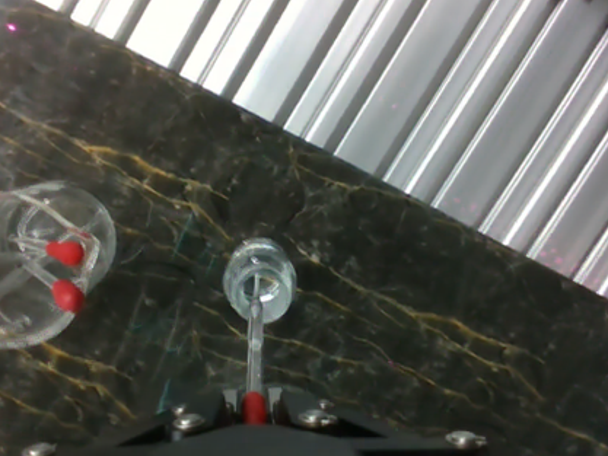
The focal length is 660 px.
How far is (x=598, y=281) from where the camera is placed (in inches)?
19.38

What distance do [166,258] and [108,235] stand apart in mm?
44

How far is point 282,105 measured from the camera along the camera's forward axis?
463 millimetres

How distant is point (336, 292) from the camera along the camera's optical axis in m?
0.480

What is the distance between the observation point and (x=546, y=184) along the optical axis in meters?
0.484

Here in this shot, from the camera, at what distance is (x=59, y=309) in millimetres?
459

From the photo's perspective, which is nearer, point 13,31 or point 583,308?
point 13,31

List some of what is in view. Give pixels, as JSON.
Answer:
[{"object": "thin dropper", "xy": [255, 351]}, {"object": "small vial", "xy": [260, 281]}]

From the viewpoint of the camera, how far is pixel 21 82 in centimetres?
44.7

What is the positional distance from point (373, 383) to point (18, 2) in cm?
36.9

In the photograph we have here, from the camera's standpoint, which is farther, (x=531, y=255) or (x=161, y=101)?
(x=531, y=255)

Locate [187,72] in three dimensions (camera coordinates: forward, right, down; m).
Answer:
(0.455, -0.082, -0.109)

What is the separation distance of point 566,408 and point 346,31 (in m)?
0.319

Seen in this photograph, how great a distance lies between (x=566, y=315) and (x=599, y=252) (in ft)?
0.167

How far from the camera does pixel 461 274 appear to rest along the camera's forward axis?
1.590 feet

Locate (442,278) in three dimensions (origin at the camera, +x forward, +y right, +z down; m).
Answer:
(0.484, 0.100, 0.037)

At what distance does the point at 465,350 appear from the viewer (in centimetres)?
49.1
